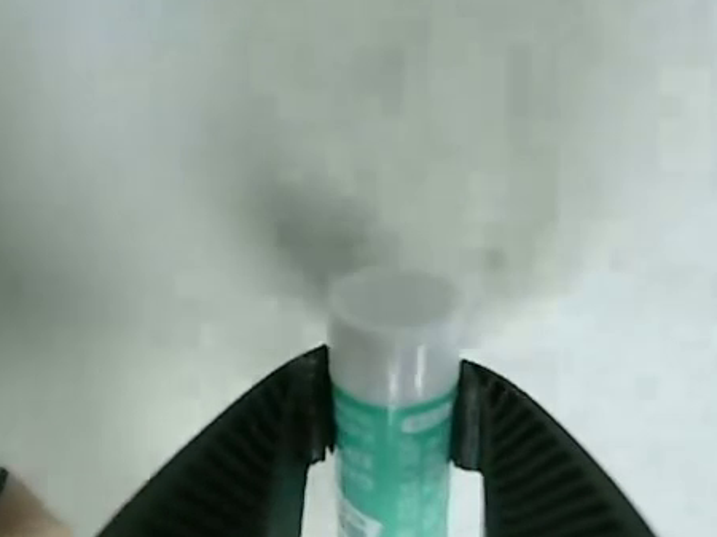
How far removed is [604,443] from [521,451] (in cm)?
7.1

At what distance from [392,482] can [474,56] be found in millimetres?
78

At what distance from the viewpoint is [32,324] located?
0.549ft

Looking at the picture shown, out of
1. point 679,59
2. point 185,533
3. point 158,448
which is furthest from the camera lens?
point 158,448

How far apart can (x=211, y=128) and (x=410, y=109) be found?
3.8cm

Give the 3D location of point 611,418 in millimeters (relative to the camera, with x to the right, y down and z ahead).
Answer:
(59, 35, 163)

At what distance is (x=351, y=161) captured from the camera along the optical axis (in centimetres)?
14.3

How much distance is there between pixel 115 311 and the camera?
0.163 metres

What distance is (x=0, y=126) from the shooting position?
0.144 metres

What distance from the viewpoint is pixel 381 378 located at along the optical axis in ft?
0.372

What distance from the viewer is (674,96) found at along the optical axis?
0.133 metres

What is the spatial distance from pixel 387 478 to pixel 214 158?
7.0 centimetres

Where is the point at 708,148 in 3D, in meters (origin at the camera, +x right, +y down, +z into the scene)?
(0.068, -0.023, 0.137)

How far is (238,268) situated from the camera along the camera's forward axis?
155 millimetres

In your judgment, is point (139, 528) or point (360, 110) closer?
point (139, 528)

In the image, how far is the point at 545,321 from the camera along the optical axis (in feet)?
0.505

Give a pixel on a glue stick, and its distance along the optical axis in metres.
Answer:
(392, 443), 0.118 metres
